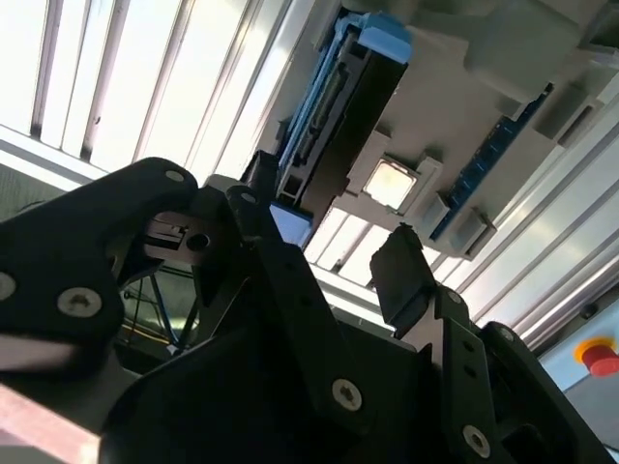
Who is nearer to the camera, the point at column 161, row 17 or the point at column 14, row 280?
The point at column 14, row 280.

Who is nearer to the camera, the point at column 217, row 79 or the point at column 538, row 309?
The point at column 217, row 79.

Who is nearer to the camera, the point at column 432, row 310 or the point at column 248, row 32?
The point at column 432, row 310.

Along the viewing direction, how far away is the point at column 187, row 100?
29.0 cm.

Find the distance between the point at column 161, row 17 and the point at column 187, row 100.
5.6 cm.

